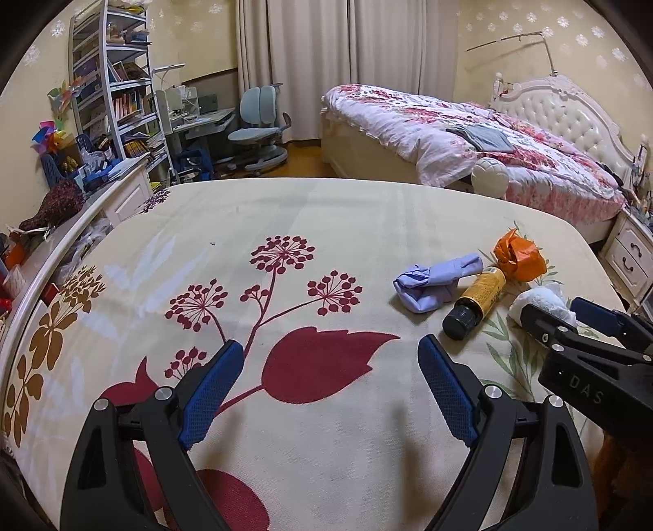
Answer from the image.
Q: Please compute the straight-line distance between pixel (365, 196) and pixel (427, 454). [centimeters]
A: About 26.9 cm.
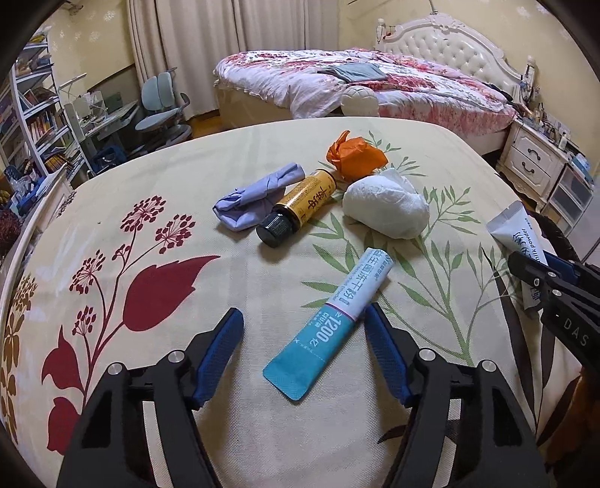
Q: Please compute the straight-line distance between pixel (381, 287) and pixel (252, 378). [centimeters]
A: About 8.8 cm.
